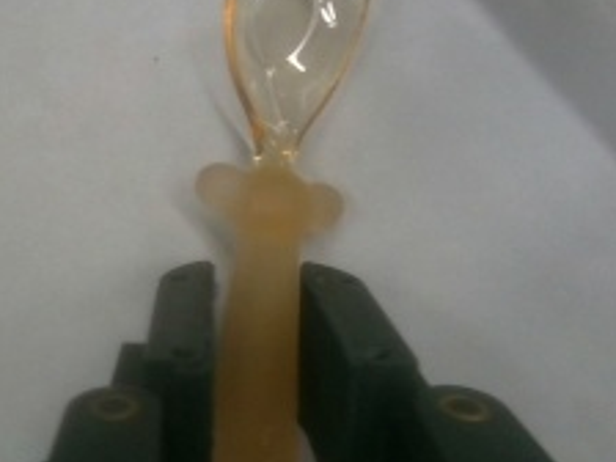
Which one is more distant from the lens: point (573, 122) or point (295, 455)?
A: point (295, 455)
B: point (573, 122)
B
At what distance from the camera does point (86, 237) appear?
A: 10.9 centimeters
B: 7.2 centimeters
A
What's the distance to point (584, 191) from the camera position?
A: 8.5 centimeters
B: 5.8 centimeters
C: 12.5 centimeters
C
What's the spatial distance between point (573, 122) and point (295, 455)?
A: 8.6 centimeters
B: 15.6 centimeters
A
